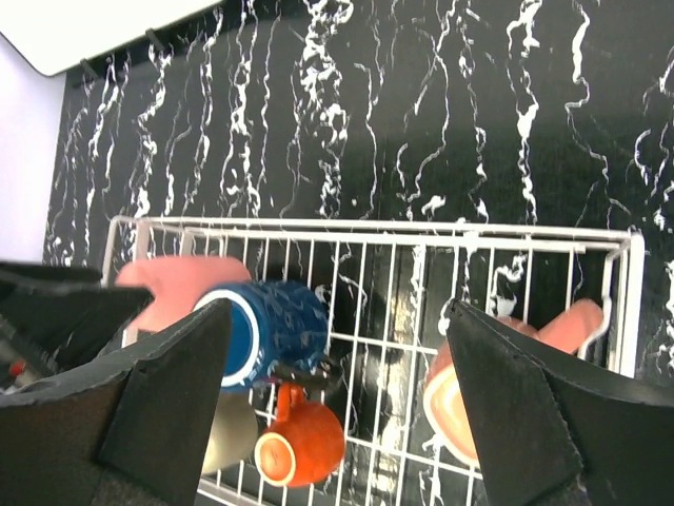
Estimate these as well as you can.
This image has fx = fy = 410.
**Should a rope on the pink cup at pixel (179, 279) be pulled leftwards to centre it in the frame?**
No

**If the left and right halves of the photo were swapped, would the pink cup end up in the right half?**
Yes

